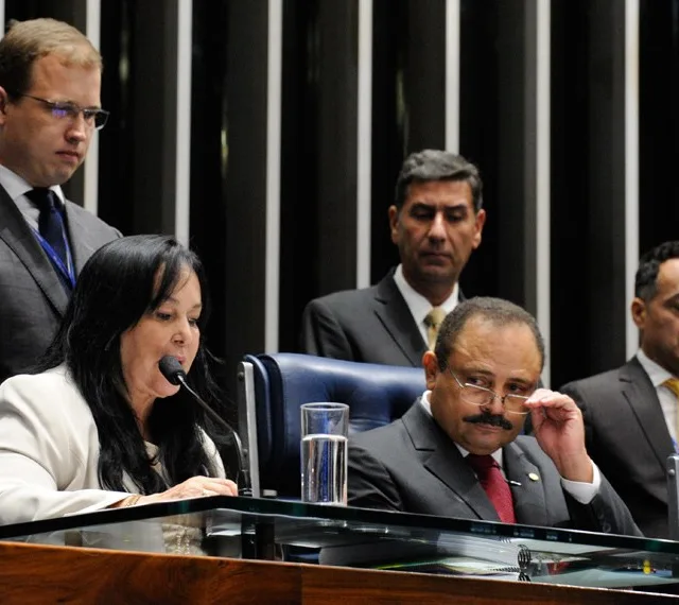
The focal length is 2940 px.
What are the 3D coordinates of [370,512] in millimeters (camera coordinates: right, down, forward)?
(33, 219, 3070)

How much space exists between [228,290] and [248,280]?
66 mm

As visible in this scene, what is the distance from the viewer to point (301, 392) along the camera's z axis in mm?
5582

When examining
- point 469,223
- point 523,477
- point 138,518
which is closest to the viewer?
point 138,518

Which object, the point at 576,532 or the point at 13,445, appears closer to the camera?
the point at 576,532

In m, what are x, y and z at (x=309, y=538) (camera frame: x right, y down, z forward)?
(-0.03, 0.26, 3.22)

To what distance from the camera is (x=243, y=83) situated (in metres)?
8.67

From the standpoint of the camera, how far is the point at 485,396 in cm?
543

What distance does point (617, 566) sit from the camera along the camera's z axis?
3488 millimetres

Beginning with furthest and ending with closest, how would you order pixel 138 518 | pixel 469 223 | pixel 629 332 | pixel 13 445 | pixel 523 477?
pixel 629 332, pixel 469 223, pixel 523 477, pixel 13 445, pixel 138 518

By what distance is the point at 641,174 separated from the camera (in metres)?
9.56

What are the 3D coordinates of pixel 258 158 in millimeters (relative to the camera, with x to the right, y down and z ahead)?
(-239, -424, 8672)

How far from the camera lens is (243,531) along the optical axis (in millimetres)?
3164

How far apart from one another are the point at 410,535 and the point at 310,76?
580 centimetres

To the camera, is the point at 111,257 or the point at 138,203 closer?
the point at 111,257

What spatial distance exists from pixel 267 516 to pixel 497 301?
276 cm

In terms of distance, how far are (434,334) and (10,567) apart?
4.44m

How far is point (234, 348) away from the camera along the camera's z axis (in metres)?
8.66

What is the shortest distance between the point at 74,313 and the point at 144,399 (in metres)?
0.18

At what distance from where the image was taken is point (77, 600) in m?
3.00

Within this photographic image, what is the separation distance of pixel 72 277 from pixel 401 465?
822mm

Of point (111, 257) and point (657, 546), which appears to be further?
point (111, 257)

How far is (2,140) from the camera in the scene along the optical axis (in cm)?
592
